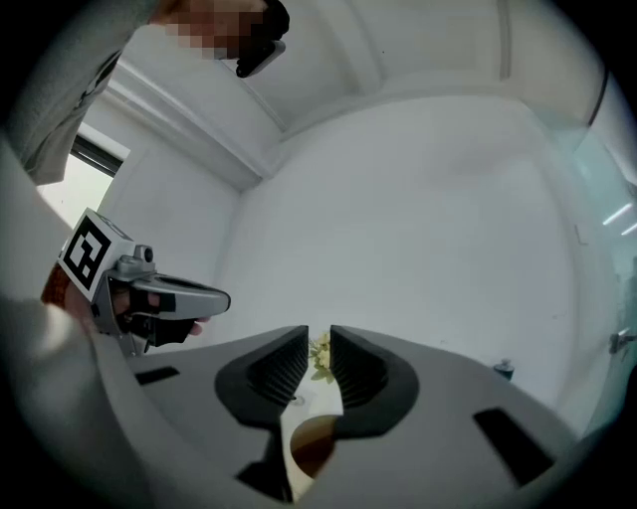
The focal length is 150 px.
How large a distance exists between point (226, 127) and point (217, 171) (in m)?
0.450

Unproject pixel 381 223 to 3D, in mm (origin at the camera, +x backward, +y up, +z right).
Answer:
(-573, 120, 252)

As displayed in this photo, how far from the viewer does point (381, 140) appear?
2.279 feet

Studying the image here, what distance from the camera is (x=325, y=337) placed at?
42.9 cm

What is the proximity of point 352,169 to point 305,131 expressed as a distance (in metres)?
0.868

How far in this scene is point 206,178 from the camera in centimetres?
106.5

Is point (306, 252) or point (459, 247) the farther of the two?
point (306, 252)

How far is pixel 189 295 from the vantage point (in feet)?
0.387

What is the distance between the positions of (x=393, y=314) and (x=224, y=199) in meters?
1.556

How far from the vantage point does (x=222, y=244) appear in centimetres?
123.4

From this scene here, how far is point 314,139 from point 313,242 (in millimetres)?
912

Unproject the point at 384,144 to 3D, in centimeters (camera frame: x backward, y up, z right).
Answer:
(-67.6, 59.2, 35.7)

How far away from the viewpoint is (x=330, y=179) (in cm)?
78.8

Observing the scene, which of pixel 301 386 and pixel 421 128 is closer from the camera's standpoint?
pixel 301 386

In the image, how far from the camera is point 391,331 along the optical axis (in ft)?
1.448

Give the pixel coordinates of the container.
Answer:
[314, 442]

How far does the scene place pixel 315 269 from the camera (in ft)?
2.188

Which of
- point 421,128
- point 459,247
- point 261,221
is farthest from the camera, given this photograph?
point 261,221
